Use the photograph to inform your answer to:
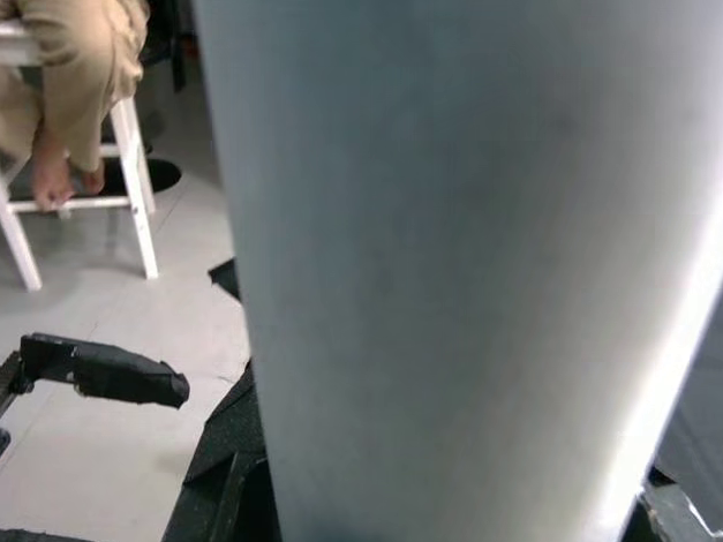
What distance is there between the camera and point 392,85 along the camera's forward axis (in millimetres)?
37

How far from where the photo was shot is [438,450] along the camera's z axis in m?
0.051

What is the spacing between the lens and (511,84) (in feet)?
0.114

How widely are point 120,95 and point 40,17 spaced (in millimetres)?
184

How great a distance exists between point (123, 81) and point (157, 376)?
0.990 meters

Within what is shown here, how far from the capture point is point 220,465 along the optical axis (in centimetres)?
6.4

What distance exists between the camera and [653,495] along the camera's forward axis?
6.3 centimetres

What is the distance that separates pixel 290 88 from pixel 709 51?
0.109 ft

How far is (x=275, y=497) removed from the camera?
0.062m

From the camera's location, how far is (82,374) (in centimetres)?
20.0

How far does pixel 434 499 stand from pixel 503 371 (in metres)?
0.020

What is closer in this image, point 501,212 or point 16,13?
point 501,212

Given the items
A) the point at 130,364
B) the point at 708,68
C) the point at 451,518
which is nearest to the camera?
the point at 708,68

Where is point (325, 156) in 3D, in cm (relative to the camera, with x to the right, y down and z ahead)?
(-0.3, -1.0, 4.1)

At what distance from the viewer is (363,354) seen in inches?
1.88

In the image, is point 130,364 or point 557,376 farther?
point 130,364

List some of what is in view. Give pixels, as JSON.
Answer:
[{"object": "pale leg", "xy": [137, 189]}]

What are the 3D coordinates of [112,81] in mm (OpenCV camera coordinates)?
(-522, -398, 951)
